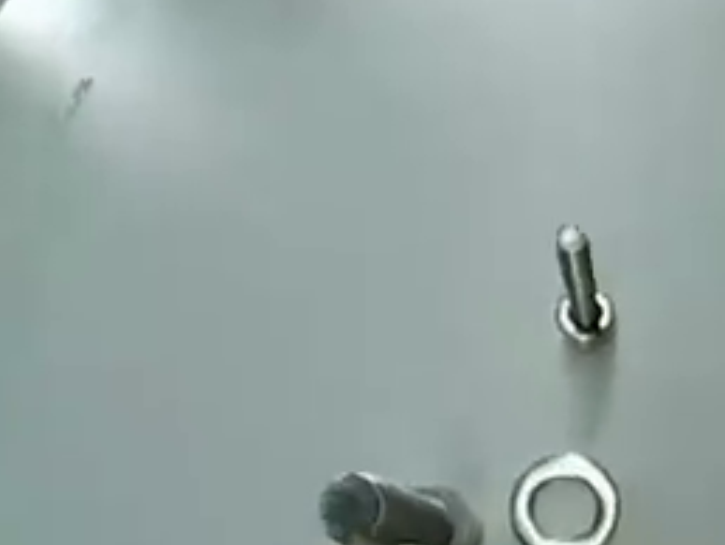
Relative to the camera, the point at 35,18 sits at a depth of 740 millimetres.
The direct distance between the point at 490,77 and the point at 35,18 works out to 777 millimetres.
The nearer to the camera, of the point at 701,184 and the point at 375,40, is the point at 701,184.
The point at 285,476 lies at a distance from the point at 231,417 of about 40 millimetres.
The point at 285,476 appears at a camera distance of 224 millimetres.
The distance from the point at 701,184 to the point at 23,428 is 377 millimetres.
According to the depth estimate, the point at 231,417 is 248 millimetres from the camera.
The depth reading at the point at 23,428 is 309 millimetres.
